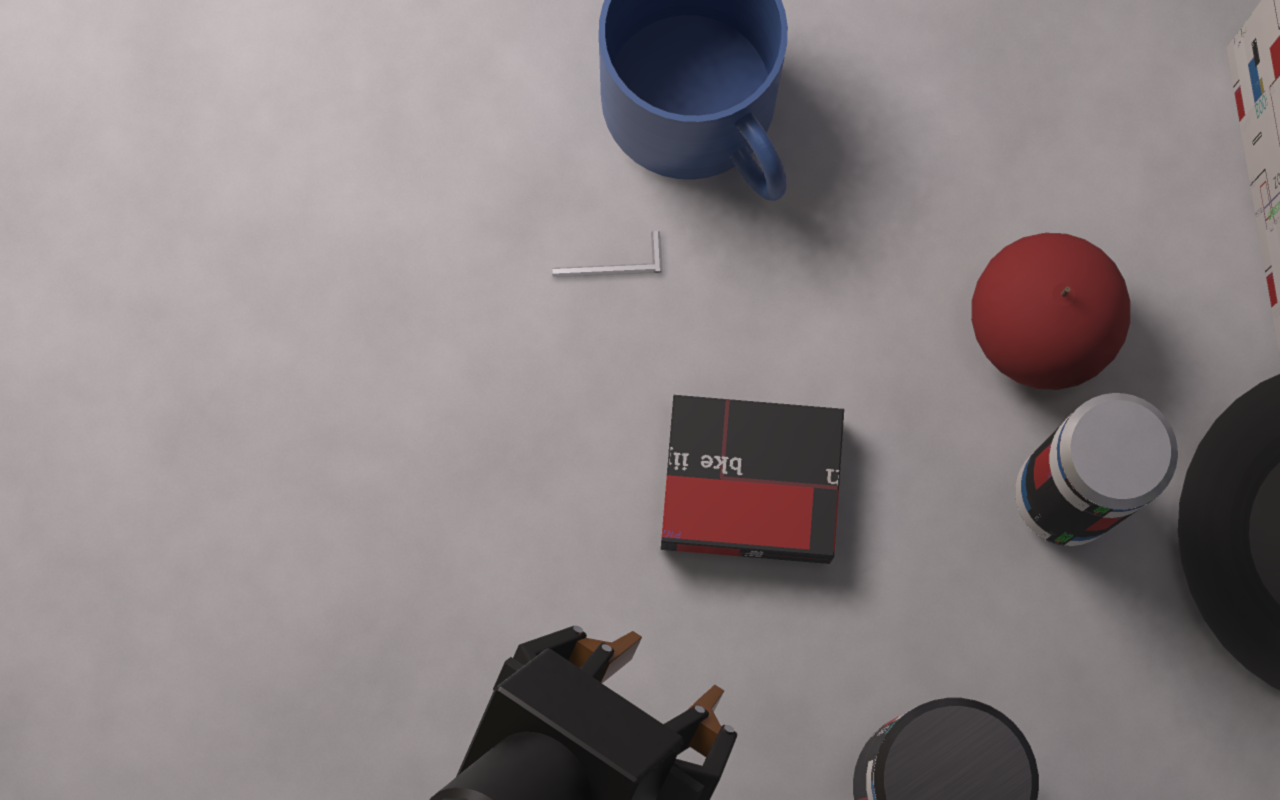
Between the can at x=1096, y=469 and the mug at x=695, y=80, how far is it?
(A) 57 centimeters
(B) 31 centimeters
B
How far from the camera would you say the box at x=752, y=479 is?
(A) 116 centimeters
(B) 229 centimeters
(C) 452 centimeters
A
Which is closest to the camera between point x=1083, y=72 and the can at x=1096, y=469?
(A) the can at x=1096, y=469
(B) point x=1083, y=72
A
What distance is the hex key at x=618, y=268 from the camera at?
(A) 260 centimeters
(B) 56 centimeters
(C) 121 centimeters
C
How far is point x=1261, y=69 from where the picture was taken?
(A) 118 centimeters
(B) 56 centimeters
A
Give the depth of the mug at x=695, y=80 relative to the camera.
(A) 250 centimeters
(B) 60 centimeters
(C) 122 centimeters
C
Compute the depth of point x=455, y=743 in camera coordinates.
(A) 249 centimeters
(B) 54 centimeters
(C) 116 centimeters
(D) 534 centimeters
C
